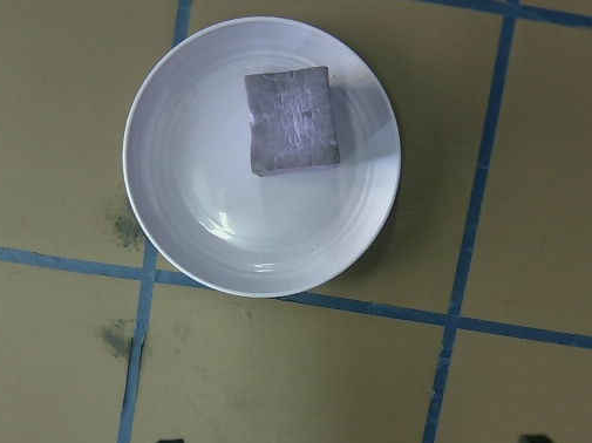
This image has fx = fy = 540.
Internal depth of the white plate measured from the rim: 2.3 cm
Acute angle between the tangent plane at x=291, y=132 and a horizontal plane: 4°
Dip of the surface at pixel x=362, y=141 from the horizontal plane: 19°
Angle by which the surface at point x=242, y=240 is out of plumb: 82°
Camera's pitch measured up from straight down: 3°
